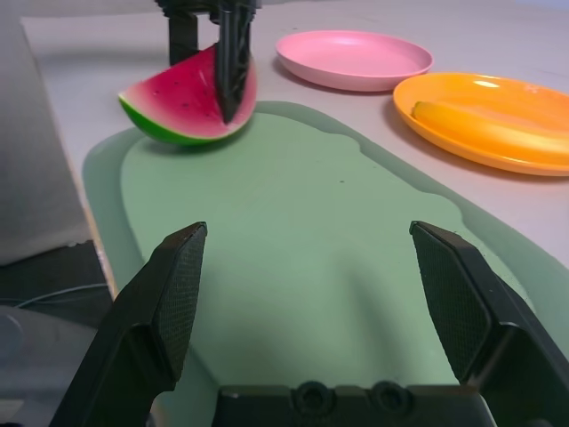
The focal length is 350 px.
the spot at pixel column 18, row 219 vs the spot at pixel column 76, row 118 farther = The spot at pixel column 18, row 219.
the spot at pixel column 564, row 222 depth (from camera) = 235 millimetres.
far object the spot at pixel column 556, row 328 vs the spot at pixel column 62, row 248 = The spot at pixel column 62, row 248.
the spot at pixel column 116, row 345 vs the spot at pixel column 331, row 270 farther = The spot at pixel column 331, row 270.
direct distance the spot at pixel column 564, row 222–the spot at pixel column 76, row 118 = 404 millimetres.
